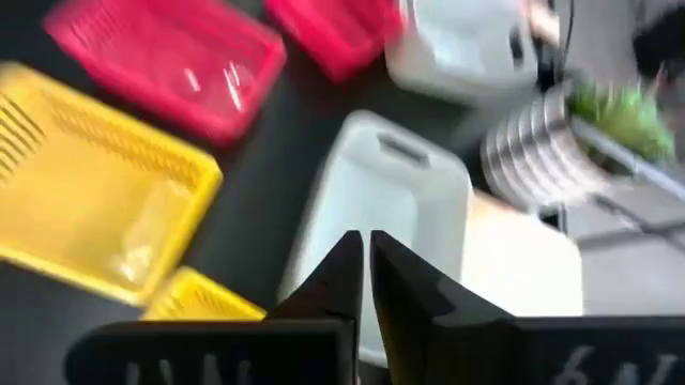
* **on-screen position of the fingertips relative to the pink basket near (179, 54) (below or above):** below
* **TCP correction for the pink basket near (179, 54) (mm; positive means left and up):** 170, 64
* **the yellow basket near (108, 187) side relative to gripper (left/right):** left
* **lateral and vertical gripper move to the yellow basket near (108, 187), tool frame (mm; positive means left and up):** 201, -39
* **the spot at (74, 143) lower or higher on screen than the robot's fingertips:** higher
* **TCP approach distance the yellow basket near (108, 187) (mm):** 168
